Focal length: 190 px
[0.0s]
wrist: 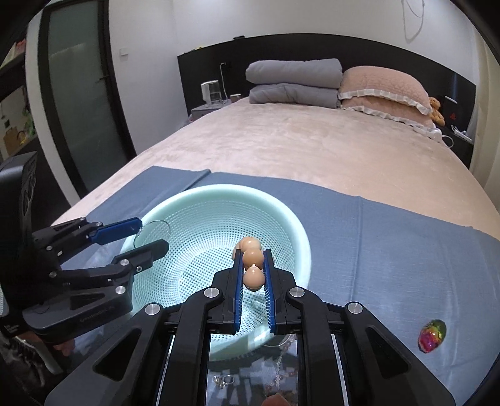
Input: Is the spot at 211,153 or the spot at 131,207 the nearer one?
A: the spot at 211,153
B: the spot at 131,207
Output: B
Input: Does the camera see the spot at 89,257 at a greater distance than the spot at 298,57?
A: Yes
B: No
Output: B
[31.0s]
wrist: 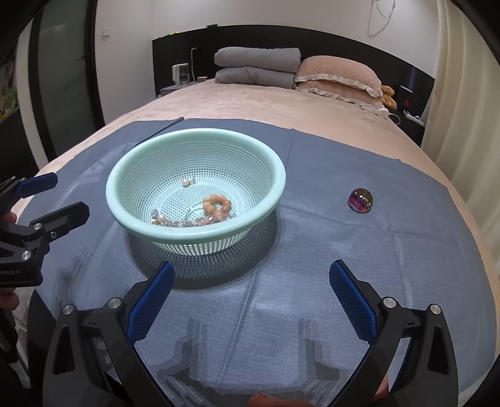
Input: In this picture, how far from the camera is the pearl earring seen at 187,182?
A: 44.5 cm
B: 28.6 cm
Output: B
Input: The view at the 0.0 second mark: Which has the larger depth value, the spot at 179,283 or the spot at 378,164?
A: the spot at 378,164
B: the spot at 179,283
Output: A
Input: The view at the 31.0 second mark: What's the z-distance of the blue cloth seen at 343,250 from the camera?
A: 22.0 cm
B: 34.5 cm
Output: A
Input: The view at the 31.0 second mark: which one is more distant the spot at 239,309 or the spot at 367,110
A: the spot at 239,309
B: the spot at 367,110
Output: B
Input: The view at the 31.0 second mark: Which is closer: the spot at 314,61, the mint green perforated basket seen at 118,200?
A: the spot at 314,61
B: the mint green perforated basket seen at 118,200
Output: B
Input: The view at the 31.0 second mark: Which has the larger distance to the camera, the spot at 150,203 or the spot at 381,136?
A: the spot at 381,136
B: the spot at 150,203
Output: A
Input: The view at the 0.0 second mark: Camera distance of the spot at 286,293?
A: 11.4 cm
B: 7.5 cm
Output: B
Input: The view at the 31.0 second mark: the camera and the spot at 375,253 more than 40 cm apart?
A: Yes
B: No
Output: B
